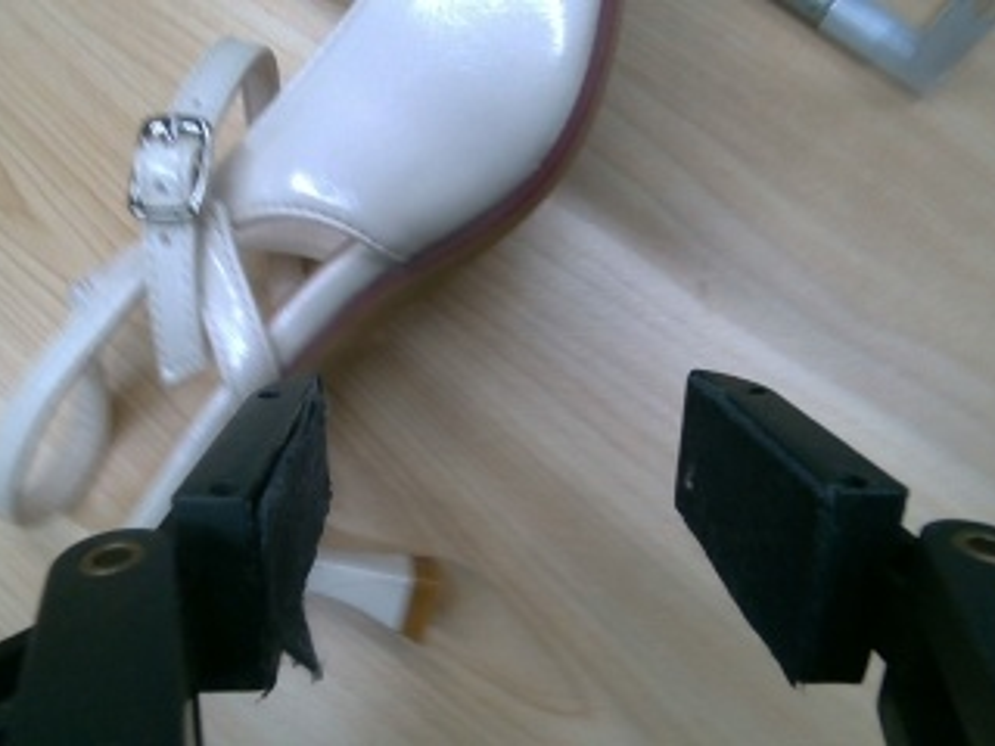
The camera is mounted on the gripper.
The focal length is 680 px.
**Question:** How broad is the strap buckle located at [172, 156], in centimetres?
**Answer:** 1.2 cm

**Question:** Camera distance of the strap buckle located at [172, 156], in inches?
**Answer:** 4.2 in

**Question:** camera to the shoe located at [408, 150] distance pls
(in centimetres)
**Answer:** 11.4 cm

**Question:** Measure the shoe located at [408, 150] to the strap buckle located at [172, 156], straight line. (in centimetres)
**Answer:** 3.8 cm

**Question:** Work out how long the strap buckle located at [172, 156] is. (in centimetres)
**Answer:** 1.8 cm

